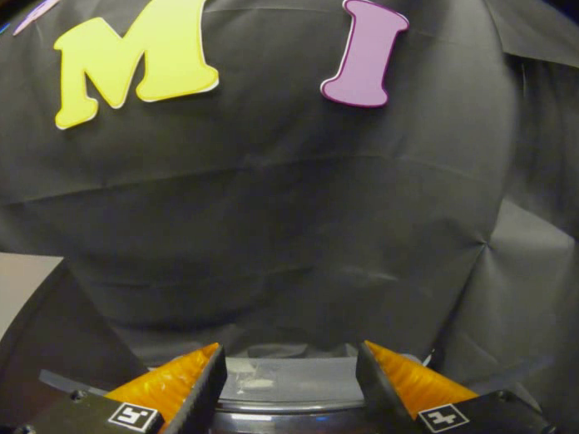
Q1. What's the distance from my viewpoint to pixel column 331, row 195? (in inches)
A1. 23.4 in

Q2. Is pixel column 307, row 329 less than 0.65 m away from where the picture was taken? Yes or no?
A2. no

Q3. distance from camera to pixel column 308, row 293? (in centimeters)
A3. 77.4 cm

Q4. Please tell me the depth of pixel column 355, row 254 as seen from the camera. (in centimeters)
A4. 67.7 cm

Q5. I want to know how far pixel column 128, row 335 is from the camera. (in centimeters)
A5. 86.0 cm

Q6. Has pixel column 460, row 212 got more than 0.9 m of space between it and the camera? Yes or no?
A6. no

